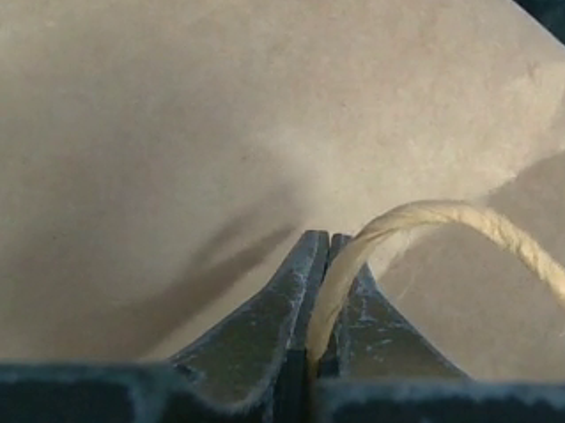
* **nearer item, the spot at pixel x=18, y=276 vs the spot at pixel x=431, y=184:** the spot at pixel x=18, y=276
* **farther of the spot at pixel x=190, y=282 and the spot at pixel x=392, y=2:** the spot at pixel x=392, y=2
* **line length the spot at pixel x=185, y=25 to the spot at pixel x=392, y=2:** 5.9 centimeters
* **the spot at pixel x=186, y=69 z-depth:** 16.6 centimeters
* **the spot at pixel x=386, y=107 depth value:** 18.0 centimeters
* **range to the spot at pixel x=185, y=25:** 16.9 centimeters
